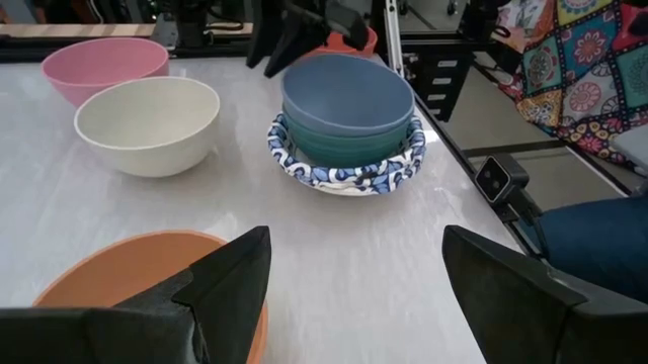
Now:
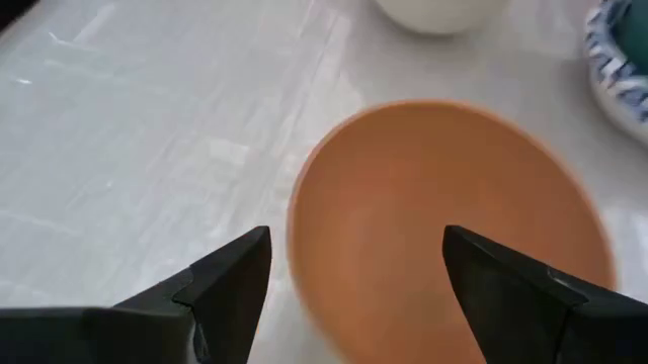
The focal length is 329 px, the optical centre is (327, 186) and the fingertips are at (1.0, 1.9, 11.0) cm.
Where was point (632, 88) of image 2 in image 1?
[296, 169]
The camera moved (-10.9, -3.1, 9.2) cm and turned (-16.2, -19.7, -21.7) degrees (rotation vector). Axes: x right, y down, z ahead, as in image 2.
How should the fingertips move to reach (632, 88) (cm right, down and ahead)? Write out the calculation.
In image 1: (296, 169)
Lens distortion: small
Without the rotation = (296, 169) rotated by (16.2, 19.7, 21.7) degrees = (439, 82)
Parallax in x = 439 - 632 = -193 px
Pixels from centre = 439 - 327 = 112 px
Depth = (focal length × move right - pixels from centre × move ahead) / parallax = (329 × (-10.9) - 112 × 9.2) / (-193) = (-3586.1 - 1030.4) / (-193) = -4616.5 / (-193) = 23.9 cm
Right of the camera ≈ 22.4 cm
Down from the camera ≈ -7.2 cm
From the fingertips = (right, down, depth) - fingertips = (22.4, -7.2, 23.9) - (1.0, 1.9, 11.0) = (21.4, -9.1, 12.9) cm
Between the fingers? no
